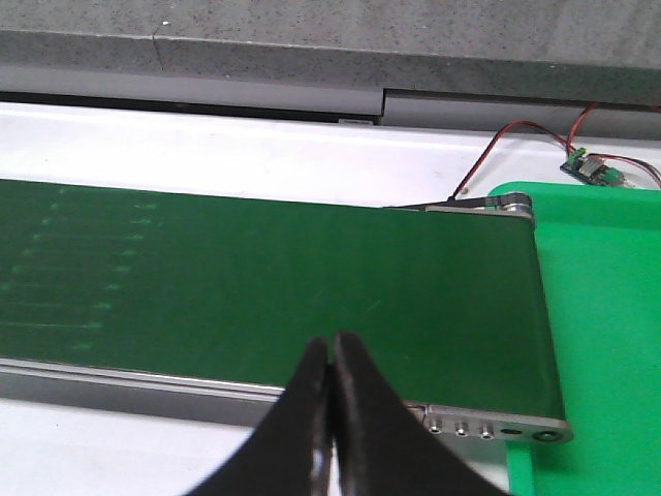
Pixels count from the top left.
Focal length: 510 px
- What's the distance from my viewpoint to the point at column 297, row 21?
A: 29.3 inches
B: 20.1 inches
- B
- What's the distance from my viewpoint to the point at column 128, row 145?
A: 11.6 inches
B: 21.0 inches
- B
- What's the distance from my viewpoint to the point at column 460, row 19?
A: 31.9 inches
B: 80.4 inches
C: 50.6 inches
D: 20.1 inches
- D
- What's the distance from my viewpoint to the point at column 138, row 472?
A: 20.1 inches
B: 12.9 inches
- B
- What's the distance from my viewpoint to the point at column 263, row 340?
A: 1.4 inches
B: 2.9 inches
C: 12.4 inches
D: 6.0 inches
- C
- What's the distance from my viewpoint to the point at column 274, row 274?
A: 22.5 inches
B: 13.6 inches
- B
